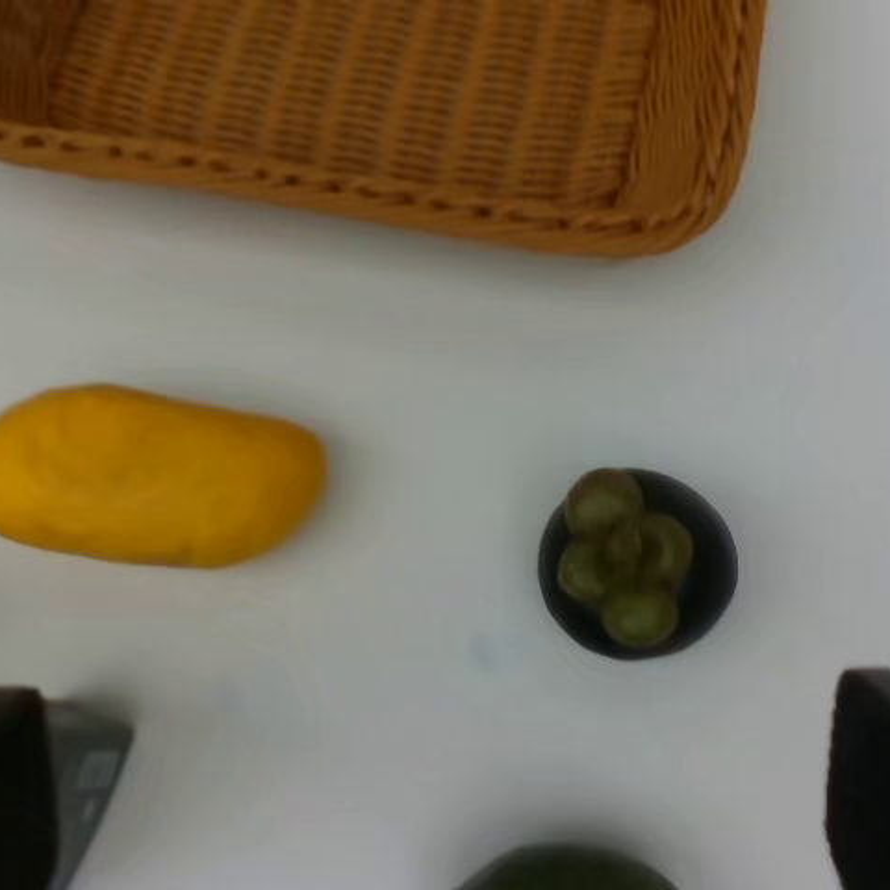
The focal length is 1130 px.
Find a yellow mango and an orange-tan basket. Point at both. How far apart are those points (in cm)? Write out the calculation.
Yellow mango: at (101, 471), depth ≈ 37.6 cm
Orange-tan basket: at (546, 125), depth ≈ 45.9 cm
Difference in the image plane ≈ 21.0 cm
Depth difference = 45.9 - 37.6 = 8.3 cm
Total distance = √(difference in the image plane² + depth difference²) = √(21.0² + 8.3²) = 22.6 cm
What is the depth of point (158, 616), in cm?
41.1
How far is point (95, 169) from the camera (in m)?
0.399
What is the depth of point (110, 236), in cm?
46.2
